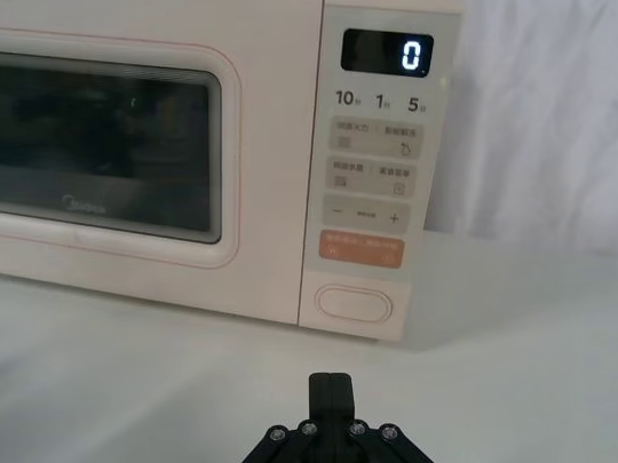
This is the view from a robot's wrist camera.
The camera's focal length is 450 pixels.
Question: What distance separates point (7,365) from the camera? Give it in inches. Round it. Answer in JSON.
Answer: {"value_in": 12}

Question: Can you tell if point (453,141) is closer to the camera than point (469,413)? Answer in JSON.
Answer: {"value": false}

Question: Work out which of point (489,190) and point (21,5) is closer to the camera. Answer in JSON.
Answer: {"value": "point (21,5)"}

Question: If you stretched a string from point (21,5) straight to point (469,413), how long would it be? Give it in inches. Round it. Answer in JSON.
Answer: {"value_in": 16}

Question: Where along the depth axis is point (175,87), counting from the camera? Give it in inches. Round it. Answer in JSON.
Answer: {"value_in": 12}

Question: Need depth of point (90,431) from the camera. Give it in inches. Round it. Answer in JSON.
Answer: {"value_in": 10}

